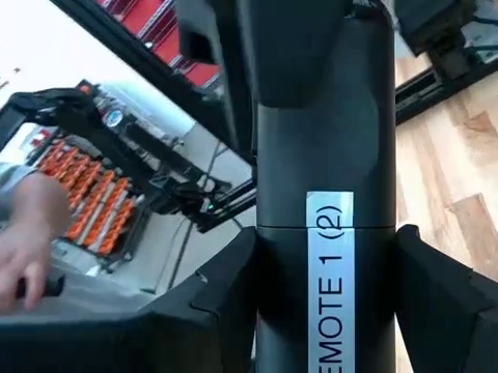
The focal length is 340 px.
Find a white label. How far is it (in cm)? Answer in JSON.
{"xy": [328, 300], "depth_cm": 8.8}
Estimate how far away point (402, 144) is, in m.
0.534
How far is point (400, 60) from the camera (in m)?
0.660
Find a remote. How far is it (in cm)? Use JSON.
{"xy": [326, 155], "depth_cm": 9.1}
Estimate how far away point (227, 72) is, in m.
0.117
